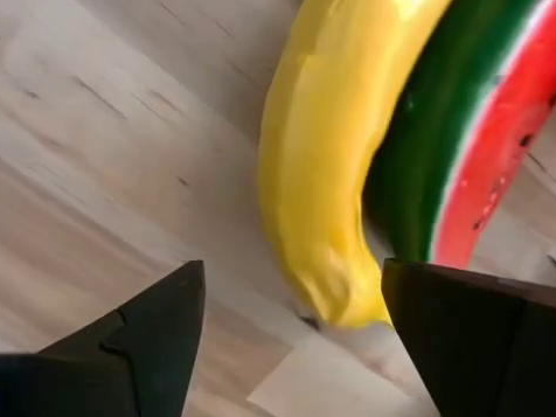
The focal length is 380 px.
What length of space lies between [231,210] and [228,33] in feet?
0.201

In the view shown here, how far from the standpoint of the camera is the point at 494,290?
0.226 ft

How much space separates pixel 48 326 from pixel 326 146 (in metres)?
0.125

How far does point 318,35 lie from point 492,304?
0.242 ft

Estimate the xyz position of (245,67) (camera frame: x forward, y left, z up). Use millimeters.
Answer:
(127, 11, 48)

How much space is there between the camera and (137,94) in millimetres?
123

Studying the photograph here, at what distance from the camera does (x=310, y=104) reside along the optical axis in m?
0.103

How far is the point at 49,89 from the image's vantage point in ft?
0.386

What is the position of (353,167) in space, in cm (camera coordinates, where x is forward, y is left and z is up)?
(10.9, -2.1, 1.2)

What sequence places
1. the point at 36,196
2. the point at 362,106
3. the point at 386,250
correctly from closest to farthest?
1. the point at 362,106
2. the point at 36,196
3. the point at 386,250

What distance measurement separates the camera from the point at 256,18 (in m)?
0.123

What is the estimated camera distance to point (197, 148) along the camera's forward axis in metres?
0.132

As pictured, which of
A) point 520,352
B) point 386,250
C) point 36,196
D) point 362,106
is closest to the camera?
point 520,352

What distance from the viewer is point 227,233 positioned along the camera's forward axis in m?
0.143

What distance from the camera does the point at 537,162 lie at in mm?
158

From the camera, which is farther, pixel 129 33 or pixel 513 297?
pixel 129 33

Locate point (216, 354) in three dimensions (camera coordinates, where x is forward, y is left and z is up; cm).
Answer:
(15.7, 2.6, -6.1)

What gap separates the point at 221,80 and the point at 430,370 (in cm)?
10.4

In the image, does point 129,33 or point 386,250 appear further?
point 386,250

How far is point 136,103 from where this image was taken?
4.87 inches

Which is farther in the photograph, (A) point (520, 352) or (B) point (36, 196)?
(B) point (36, 196)

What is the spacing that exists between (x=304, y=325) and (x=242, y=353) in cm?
2.9

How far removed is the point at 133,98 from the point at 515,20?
11.7 centimetres
